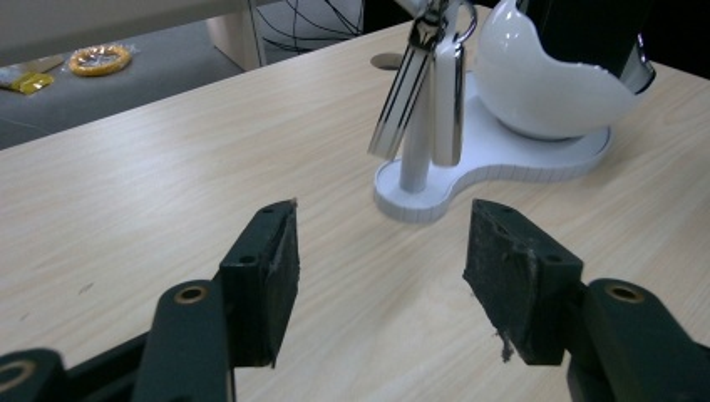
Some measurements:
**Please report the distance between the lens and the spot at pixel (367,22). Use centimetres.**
142.4 centimetres from the camera.

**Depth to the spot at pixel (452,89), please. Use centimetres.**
The spot at pixel (452,89) sits about 18.5 centimetres away.

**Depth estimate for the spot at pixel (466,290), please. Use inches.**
Approximately 8.9 inches.

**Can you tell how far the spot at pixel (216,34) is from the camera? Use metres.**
Somewhere near 1.936 metres.

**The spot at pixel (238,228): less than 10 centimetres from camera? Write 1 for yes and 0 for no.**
0

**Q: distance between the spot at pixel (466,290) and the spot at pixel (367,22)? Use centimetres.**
Looks like 141.8 centimetres.

